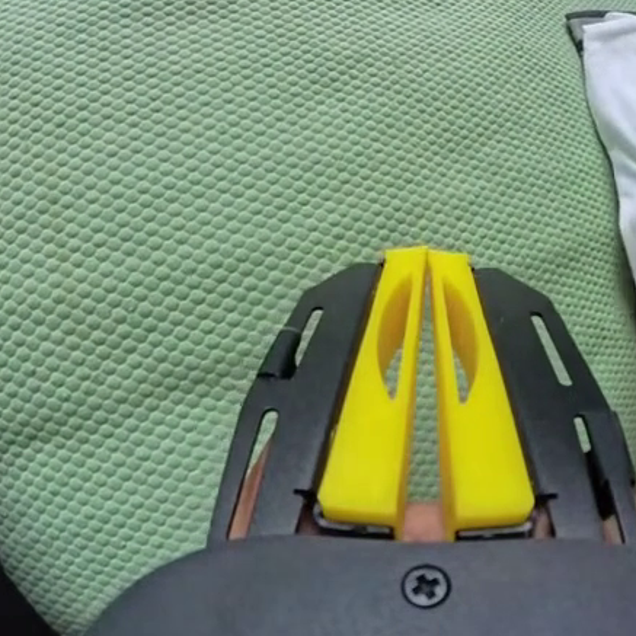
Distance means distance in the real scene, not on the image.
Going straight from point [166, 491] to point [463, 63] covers 33.0 centimeters.
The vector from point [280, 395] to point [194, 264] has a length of 14.0 centimeters.
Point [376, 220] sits 22.8 centimeters from the camera.
